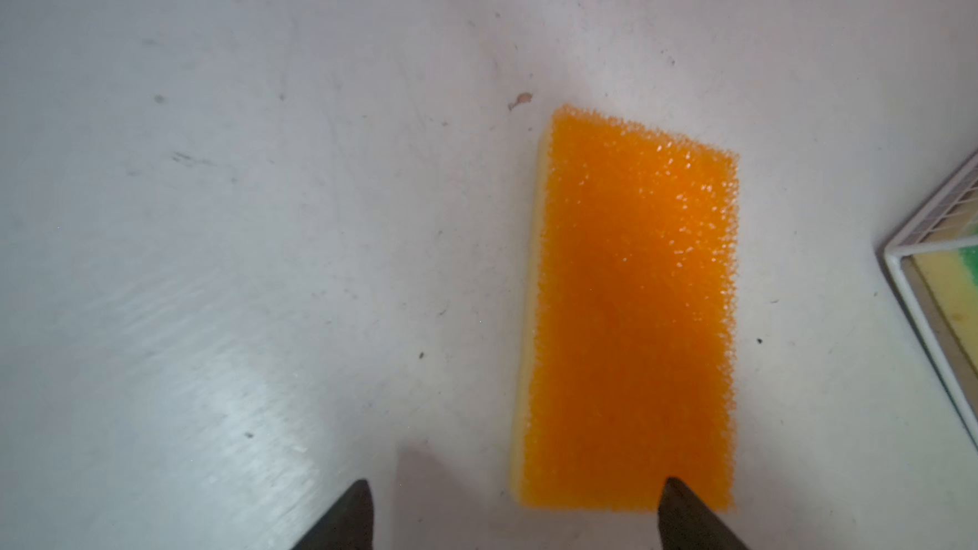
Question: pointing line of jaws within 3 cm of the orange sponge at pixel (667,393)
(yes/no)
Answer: No

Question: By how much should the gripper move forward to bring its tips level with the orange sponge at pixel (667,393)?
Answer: 1.5 in

